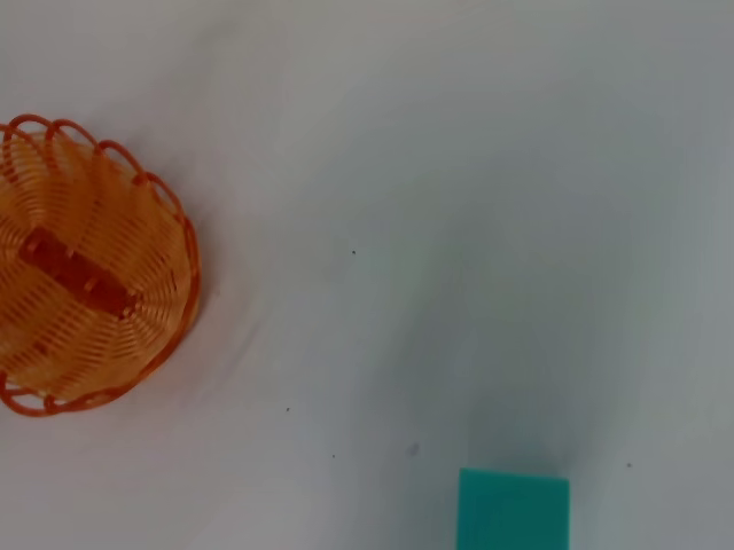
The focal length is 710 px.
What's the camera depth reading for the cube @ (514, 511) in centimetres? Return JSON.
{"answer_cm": 28.0}
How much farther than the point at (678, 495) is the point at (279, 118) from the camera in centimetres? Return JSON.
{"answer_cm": 4.9}
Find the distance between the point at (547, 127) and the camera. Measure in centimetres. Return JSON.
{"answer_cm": 34.4}
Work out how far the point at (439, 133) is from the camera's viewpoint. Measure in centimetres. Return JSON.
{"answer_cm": 35.0}
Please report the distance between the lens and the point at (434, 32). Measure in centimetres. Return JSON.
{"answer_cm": 35.8}
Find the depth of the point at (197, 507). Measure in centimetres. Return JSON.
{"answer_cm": 34.0}
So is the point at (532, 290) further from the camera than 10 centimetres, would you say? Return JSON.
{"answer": true}
